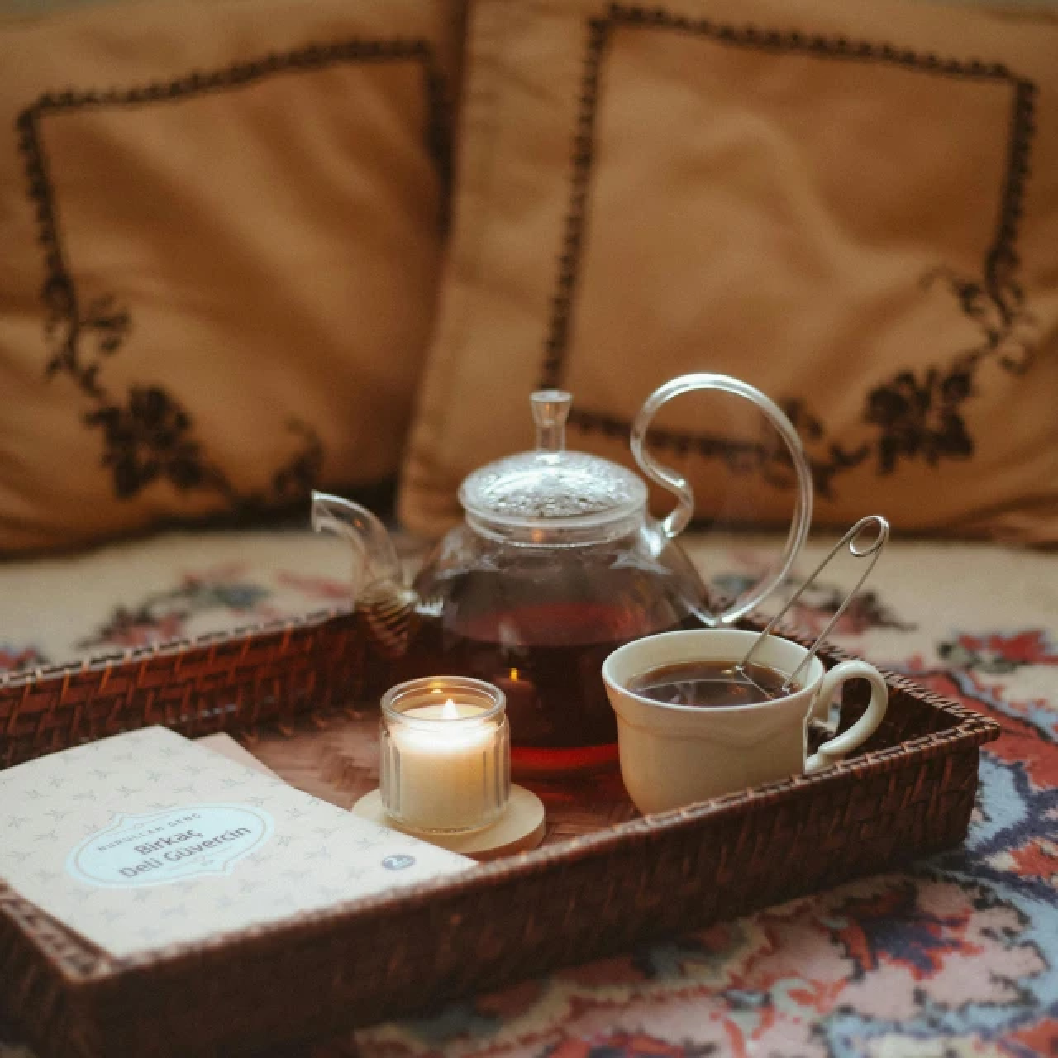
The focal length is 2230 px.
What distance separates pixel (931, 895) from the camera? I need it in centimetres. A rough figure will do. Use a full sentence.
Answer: Pixel (931, 895) is at a depth of 90 centimetres.
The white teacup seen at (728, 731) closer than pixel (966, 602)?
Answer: yes
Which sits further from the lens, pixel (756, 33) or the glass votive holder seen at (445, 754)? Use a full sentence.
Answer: Of the two, the glass votive holder seen at (445, 754) and pixel (756, 33), the farther is pixel (756, 33).
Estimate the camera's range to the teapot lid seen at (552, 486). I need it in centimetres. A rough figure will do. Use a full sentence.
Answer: The camera is separated from the teapot lid seen at (552, 486) by 98 centimetres.
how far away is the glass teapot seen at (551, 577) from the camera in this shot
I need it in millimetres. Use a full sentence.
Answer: The glass teapot seen at (551, 577) appears at a camera distance of 971 millimetres.
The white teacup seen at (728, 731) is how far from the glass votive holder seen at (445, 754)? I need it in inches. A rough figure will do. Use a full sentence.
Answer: The 3D distance between the glass votive holder seen at (445, 754) and the white teacup seen at (728, 731) comes to 5 inches.
